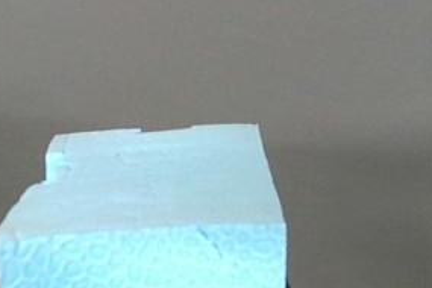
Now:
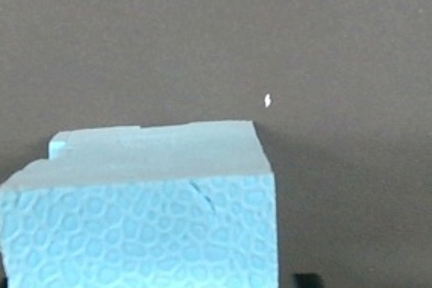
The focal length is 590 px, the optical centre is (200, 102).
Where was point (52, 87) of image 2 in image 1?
[406, 169]
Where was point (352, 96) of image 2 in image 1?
out of view
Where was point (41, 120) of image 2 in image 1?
[397, 184]
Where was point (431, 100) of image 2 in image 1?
out of view
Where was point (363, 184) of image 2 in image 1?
out of view
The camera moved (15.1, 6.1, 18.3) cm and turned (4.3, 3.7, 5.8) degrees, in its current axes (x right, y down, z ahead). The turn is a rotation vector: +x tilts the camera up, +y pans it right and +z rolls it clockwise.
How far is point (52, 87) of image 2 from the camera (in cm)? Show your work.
Same point in image 1: (406, 169)
Lens distortion: small
Without the rotation = (406, 169) rotated by (-4.3, -3.7, -5.8) degrees = (374, 193)
Parallax in x = 374 - 52 = 322 px
Pixels from centre = 374 - 200 = 174 px
Depth = (focal length * move right - pixels from centre * move ahead) / parallax = (590 * 15.1 - 174 * 18.3) / 322 = (8909 - 3184.2) / 322 = 5724.8 / 322 = 17.8 cm
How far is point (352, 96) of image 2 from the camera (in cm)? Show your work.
Same point in image 1: out of view, so can't triangulate
Depth by eye ~ 17.8 cm
